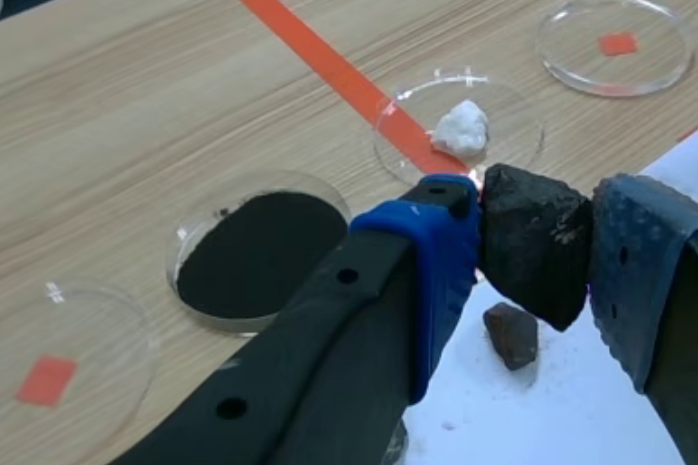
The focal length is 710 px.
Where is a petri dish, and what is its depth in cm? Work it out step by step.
Pixel: (612, 47)
Opposite edges: (537, 47), (693, 47)
Size in pixels = 693 - 537 = 156 px
Real size ≈ 9.2 cm
Depth = focal length × real size / size in pixels = 710 × 9.2 / 156 = 41.9 cm
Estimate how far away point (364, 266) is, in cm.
10.6
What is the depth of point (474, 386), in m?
0.287
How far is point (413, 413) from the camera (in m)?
0.281
